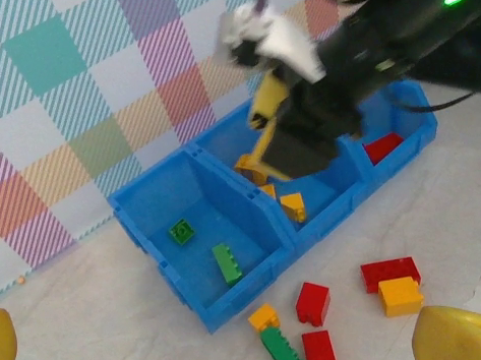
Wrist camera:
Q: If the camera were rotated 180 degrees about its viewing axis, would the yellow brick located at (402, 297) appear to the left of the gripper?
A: Yes.
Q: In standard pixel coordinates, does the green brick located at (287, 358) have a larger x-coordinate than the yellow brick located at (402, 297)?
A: No.
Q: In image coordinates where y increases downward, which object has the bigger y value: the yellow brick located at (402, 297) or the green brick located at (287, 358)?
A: The green brick.
